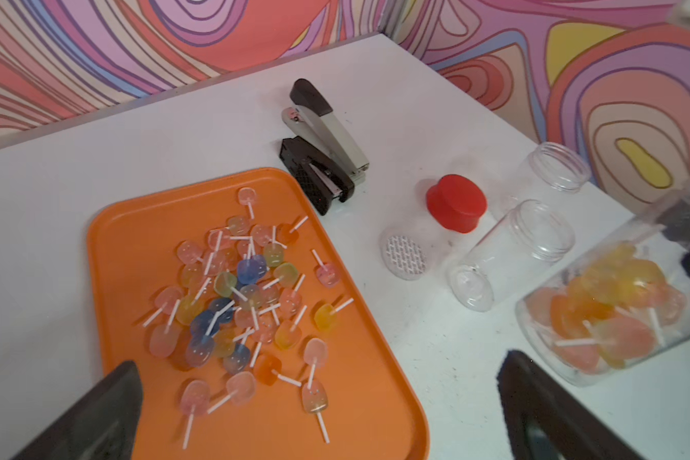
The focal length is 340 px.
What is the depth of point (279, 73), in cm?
57.3
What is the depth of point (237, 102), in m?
0.507
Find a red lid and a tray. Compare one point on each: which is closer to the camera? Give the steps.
Red lid: pixel (455, 198), depth ≈ 43.1 cm
Tray: pixel (258, 450), depth ≈ 25.6 cm
Comparison: 25.6 < 43.1
Closer to the camera: tray
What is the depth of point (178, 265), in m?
0.331
